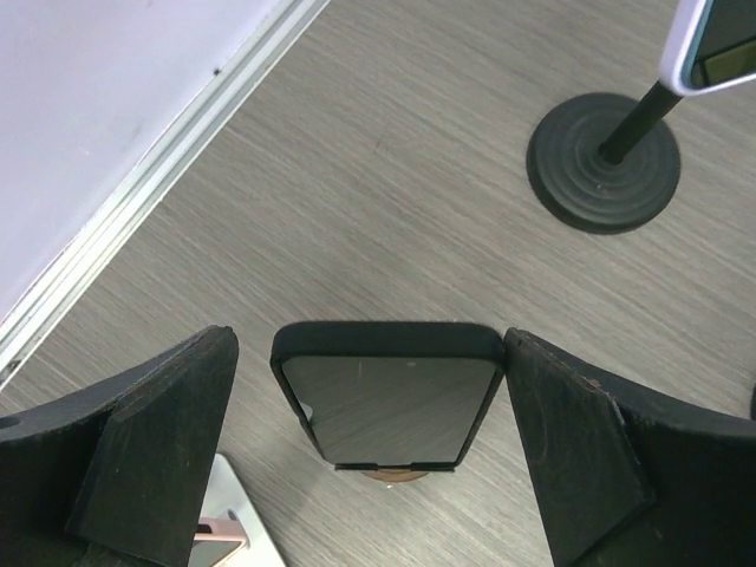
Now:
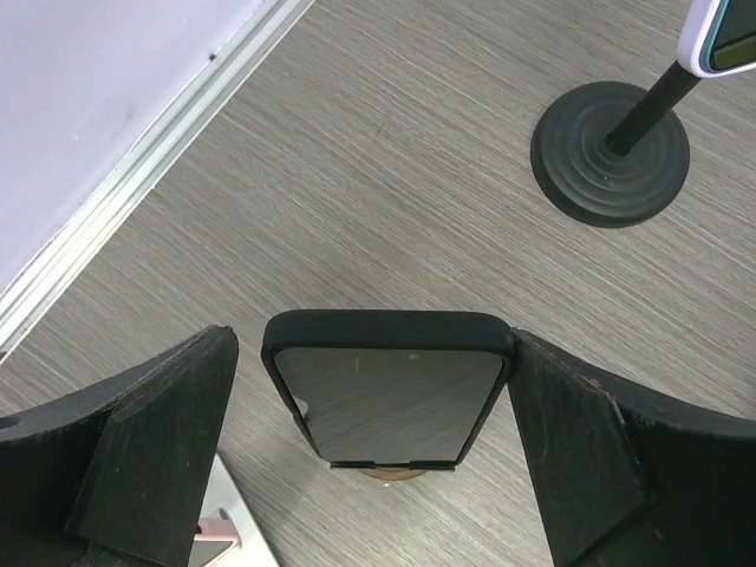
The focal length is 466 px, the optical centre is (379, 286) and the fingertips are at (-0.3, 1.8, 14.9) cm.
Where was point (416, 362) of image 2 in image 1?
[415, 368]
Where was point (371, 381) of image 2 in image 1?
[374, 386]
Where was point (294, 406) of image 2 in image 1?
[300, 411]
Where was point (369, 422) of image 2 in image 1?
[369, 425]
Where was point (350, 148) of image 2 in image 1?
[351, 159]
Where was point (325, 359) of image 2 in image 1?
[327, 368]
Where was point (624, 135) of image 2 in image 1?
[616, 145]
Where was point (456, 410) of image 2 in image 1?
[456, 413]
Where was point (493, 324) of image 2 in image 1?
[487, 334]
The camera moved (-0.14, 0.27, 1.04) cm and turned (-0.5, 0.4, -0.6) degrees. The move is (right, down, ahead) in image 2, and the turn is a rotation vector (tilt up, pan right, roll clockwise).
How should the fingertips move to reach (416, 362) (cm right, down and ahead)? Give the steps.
Same point in image 1: (415, 368)
Lens distortion: small
Without the rotation = (415, 368) rotated by (0.5, -0.4, 0.6) degrees = (411, 364)
Disparity in x = 411 - 416 = -5 px, too small to triangulate
Depth by eye ≈ 13.3 cm
Right of the camera = (x - centre x) · depth / focal length = (416 - 379) · 13.3 / 466 = 1.1 cm
Down from the camera = (y - centre y) · depth / focal length = (362 - 286) · 13.3 / 466 = 2.2 cm
From the fingertips = (right, down, depth) - fingertips = (1.1, 2.2, 13.3) - (-0.3, 1.8, 14.9) = (1.4, 0.4, -1.6) cm
Between the fingers? maybe
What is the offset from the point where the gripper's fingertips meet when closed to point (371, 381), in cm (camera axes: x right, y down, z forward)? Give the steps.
Same point in image 1: (374, 386)
Lens distortion: small
Without the rotation = (374, 386) rotated by (0.5, -0.4, 0.6) degrees = (370, 382)
Disparity in x = 370 - 371 = -1 px, too small to triangulate
Depth by eye ≈ 14.6 cm
Right of the camera = (x - centre x) · depth / focal length = (371 - 379) · 14.6 / 466 = -0.3 cm
Down from the camera = (y - centre y) · depth / focal length = (381 - 286) · 14.6 / 466 = 3.0 cm
From the fingertips = (right, down, depth) - fingertips = (-0.3, 3.0, 14.6) - (-0.3, 1.8, 14.9) = (0.0, 1.2, -0.3) cm
Between the fingers? yes
